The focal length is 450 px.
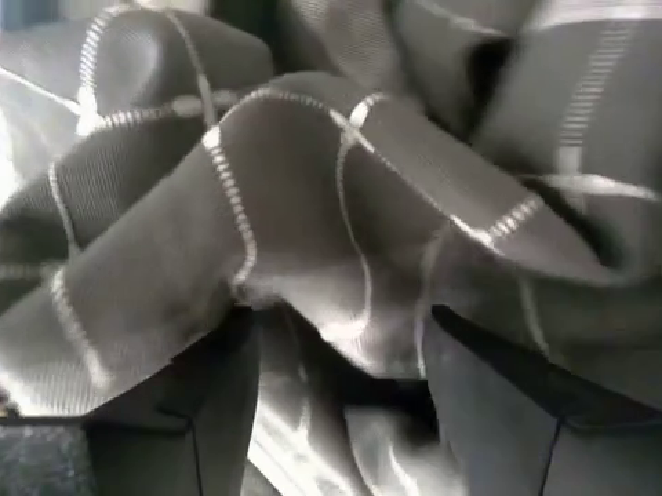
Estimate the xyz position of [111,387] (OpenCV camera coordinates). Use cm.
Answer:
(-4.5, 2.9, 8.7)

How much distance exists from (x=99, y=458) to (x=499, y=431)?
6.1cm

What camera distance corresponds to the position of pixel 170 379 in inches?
2.64

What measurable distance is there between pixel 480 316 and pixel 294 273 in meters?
0.04

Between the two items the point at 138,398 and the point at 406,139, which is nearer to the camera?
the point at 138,398

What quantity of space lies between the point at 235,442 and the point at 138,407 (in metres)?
0.03

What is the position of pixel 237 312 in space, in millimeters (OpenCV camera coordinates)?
(-21, 15, 100)

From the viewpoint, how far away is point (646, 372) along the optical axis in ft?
0.31

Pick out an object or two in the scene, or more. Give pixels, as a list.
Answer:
- bunched grey plaid towel [309, 179]

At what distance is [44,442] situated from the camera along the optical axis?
0.110ft

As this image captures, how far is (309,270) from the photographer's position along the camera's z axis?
99 mm

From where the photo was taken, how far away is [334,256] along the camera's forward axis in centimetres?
10.1

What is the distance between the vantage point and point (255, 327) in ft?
0.31

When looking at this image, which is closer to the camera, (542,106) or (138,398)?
(138,398)

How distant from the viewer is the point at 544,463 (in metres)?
0.06

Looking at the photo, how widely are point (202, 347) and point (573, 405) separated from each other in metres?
0.06

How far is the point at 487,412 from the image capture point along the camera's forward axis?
77 millimetres
